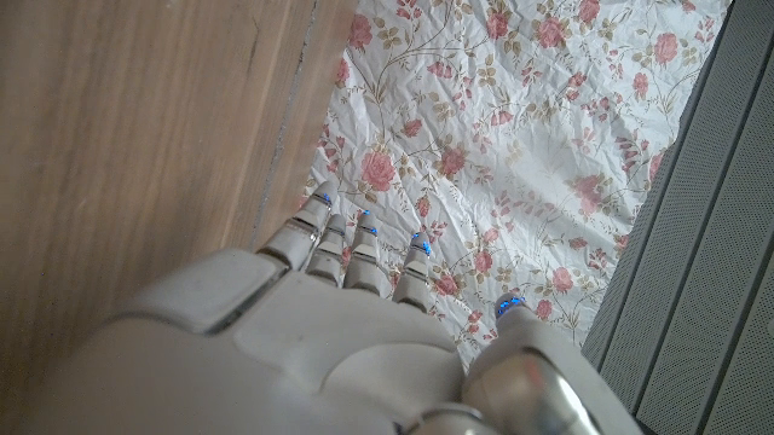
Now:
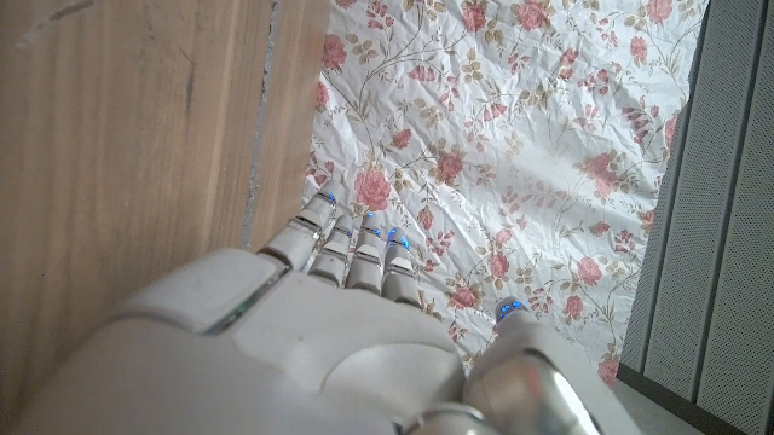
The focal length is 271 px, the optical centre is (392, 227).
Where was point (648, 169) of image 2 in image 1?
[630, 197]
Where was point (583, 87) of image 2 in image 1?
[585, 110]
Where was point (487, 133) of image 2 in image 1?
[492, 137]
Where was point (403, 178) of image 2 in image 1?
[407, 165]
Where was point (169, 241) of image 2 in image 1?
[218, 179]
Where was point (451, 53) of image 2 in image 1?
[470, 55]
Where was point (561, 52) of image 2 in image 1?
[571, 74]
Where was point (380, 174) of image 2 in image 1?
[387, 158]
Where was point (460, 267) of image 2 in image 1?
[447, 257]
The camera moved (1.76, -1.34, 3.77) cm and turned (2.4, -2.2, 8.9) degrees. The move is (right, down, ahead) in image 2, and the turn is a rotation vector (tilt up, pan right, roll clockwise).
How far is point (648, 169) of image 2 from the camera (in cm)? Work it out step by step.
Match in image 1: (630, 197)
Lens distortion: small
Corrected for the turn = (630, 197) rotated by (-2.4, 2.2, -8.9) degrees = (640, 169)
Disparity in x = 640 − 648 = -8 px, too small to triangulate
Depth ≈ 62.8 cm
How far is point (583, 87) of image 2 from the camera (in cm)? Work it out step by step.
Match in image 1: (585, 110)
Lens distortion: small, but non-square pixels can throw off triangulation
Depth ≈ 58.3 cm
